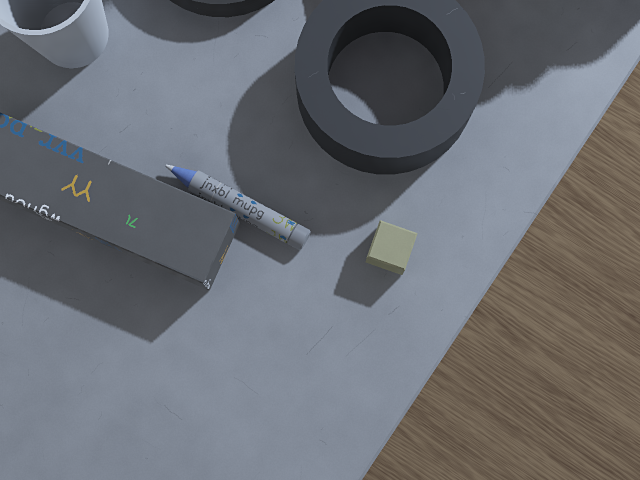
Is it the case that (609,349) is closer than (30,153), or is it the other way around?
(30,153)

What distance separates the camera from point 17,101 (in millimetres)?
719

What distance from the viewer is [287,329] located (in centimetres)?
69.5

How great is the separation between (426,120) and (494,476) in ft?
3.145

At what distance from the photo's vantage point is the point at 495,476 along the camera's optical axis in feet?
4.989

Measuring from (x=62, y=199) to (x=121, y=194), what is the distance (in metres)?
0.036

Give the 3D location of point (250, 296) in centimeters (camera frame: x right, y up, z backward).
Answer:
(-4.4, -3.6, -69.9)

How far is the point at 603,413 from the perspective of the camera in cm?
153.3

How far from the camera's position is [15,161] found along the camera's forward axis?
67.4 cm

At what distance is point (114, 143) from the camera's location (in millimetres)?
714

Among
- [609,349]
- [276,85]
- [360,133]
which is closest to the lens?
[360,133]

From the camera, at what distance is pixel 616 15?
0.726 m

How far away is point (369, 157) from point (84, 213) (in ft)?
0.576

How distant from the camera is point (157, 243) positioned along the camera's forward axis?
0.665 meters

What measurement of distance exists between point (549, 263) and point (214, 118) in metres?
0.943

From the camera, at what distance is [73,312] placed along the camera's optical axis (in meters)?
0.697

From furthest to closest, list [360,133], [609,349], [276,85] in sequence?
[609,349] > [276,85] > [360,133]

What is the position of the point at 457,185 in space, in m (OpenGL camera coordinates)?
(0.088, 0.035, -0.709)

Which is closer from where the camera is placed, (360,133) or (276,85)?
(360,133)

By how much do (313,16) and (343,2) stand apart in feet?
0.067

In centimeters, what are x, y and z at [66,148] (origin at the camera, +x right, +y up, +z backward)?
(-15.5, 5.6, -67.5)

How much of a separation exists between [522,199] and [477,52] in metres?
0.101
